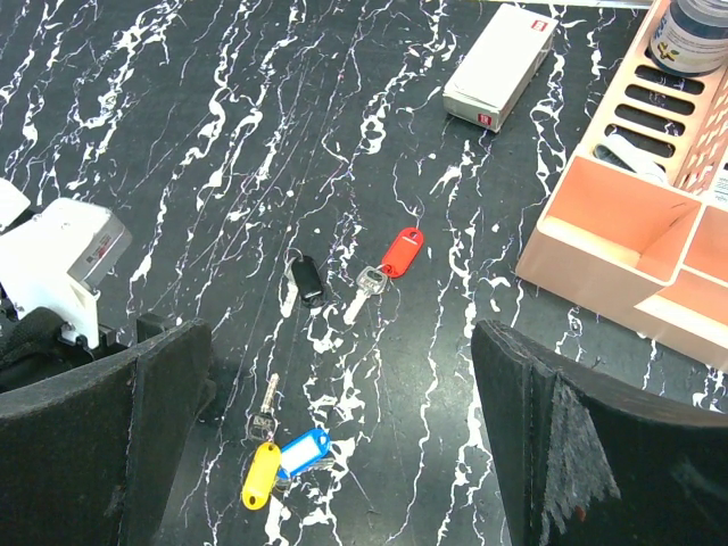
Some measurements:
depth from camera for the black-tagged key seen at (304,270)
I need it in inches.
About 15.2 inches from the camera.
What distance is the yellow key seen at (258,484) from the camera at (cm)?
Maybe 33.3 centimetres.
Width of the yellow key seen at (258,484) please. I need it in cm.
Maybe 2.2 centimetres.
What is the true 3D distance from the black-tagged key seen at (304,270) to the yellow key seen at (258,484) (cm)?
I get 17.1 centimetres.
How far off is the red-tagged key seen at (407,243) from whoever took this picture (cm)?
Its depth is about 38.2 centimetres.
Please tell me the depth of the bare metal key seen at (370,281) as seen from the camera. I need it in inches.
Its depth is about 14.9 inches.
